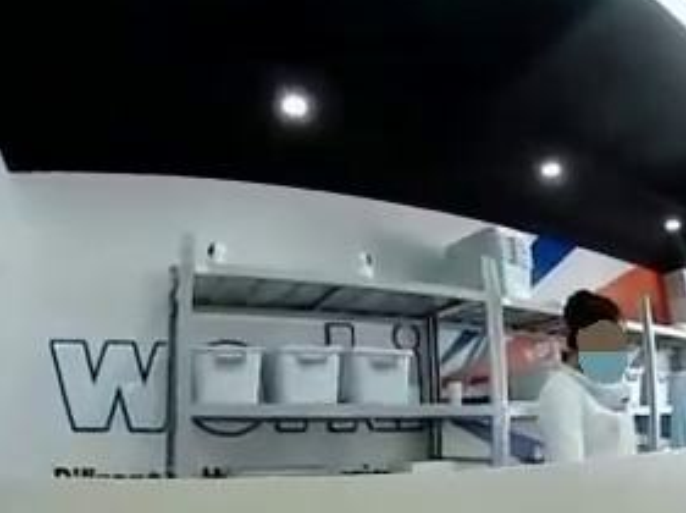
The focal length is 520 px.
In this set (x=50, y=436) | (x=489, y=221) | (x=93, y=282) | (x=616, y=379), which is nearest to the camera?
(x=616, y=379)

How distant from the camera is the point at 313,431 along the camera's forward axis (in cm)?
256.3

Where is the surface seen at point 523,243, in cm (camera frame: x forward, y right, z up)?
(292.9, 106.3, 12.3)

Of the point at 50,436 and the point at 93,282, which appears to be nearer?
the point at 50,436

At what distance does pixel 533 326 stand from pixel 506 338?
0.691ft

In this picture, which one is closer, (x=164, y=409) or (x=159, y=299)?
(x=164, y=409)

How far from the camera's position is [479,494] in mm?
146

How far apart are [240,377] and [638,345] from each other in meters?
3.014

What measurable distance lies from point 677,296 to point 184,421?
4535 mm

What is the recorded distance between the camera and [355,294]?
98.26 inches

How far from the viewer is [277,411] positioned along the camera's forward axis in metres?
1.973

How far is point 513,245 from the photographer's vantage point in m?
2.858

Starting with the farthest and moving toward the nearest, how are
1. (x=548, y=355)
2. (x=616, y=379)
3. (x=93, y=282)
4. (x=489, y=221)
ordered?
(x=489, y=221) > (x=548, y=355) > (x=93, y=282) > (x=616, y=379)

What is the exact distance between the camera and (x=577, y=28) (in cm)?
234.8

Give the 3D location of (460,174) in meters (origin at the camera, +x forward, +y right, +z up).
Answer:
(3.360, 0.781, 0.563)

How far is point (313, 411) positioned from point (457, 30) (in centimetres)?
199.0

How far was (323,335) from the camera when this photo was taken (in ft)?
9.124

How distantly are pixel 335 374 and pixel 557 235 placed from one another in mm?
2665

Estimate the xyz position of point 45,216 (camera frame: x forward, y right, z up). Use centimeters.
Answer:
(237.9, -151.5, 28.2)

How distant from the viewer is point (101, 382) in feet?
7.251

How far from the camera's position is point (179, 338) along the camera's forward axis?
184.5 cm

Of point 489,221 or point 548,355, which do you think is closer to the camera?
point 548,355

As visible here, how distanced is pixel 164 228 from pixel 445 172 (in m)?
1.796
